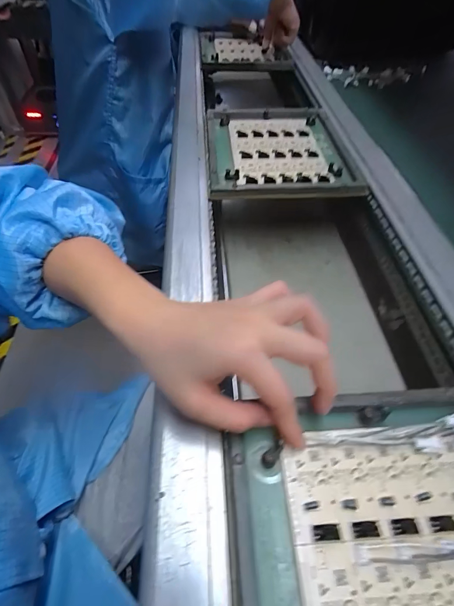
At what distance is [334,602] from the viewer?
0.185 meters

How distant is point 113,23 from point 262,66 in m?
0.315

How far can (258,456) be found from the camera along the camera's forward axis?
0.755ft

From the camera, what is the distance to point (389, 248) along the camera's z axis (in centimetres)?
38.8

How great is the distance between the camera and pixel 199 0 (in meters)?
0.563

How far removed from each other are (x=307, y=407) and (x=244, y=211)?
1.274 ft

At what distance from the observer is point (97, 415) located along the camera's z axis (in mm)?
439

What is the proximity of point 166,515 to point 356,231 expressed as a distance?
42.5 centimetres

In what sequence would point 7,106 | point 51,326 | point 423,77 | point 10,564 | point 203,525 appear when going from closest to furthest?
point 203,525
point 10,564
point 51,326
point 423,77
point 7,106

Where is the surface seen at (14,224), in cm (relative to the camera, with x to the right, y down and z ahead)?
(-16.2, -6.0, 25.6)

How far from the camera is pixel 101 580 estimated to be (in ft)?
1.148

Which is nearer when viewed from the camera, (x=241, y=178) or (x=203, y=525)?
(x=203, y=525)

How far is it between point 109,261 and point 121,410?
25.0cm

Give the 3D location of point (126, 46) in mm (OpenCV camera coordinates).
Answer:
(-200, -512, 674)

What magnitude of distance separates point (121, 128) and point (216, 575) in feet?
2.763

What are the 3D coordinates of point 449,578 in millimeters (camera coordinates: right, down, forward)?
(126, 156, 191)

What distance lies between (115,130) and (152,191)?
6.04 inches

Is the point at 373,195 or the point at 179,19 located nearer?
the point at 373,195

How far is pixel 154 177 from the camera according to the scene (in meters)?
0.831

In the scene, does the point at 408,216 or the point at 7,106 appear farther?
the point at 7,106

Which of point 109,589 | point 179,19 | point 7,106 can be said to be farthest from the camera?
point 7,106

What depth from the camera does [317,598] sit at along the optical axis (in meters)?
0.186

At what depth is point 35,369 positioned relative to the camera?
3.687ft
